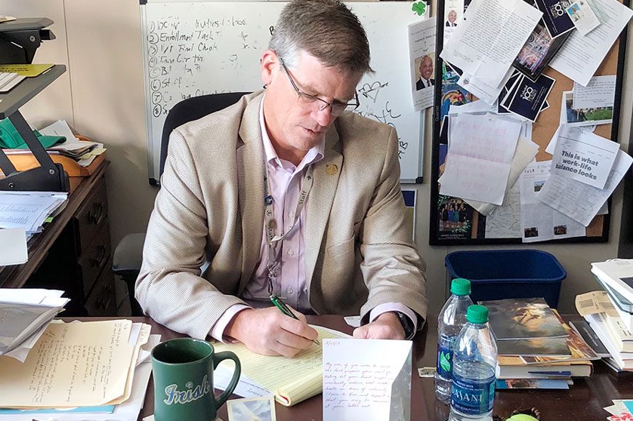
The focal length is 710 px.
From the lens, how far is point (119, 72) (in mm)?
2549

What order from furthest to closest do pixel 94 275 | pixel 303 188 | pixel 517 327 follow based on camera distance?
pixel 94 275 → pixel 303 188 → pixel 517 327

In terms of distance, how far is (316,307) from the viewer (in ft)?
5.48

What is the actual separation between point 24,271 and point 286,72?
73 cm

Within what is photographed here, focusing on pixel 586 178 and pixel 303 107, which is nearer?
pixel 303 107

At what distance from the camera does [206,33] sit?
8.20 ft

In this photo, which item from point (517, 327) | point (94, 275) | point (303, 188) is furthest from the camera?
point (94, 275)

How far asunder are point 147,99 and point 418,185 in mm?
1047

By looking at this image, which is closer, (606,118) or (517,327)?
(517,327)

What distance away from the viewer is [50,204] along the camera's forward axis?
6.38ft

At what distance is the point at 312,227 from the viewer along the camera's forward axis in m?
1.60

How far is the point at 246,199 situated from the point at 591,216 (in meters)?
1.71

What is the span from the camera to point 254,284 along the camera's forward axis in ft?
5.48

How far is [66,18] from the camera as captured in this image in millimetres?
2498

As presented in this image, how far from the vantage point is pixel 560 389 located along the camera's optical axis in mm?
1166

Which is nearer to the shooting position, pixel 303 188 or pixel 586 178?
pixel 303 188

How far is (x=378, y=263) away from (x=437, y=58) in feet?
4.03

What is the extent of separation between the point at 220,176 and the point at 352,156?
12.1 inches

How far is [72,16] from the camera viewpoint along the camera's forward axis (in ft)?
8.19

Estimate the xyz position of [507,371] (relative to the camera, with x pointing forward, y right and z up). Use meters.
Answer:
(1.17, 0.32, -0.27)

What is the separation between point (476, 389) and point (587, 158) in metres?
1.93

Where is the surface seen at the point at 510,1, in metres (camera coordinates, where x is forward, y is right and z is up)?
(2.52, 0.69, 0.74)

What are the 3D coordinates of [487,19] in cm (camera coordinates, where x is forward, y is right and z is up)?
(253, 61, 68)
